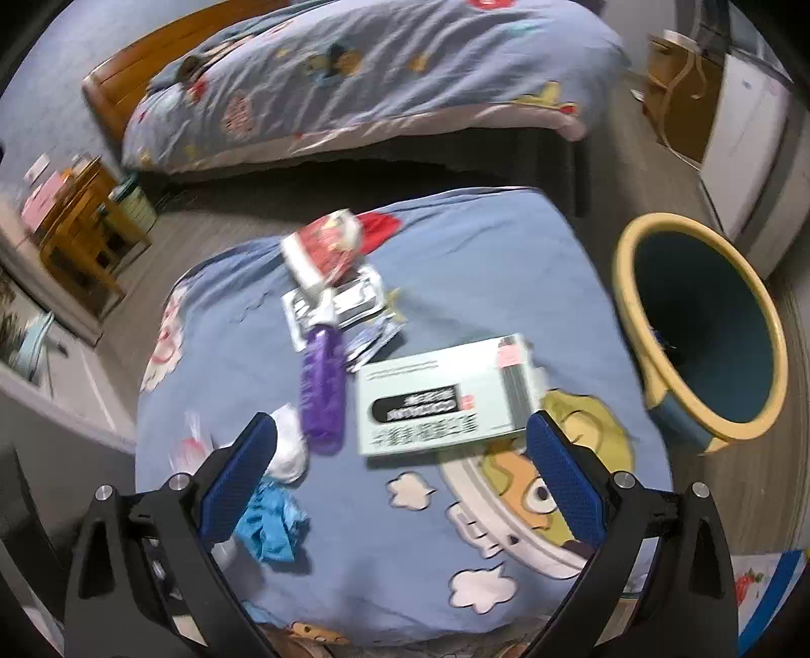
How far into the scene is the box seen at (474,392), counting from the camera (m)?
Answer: 0.208 m.
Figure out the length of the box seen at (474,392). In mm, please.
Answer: 128 mm.
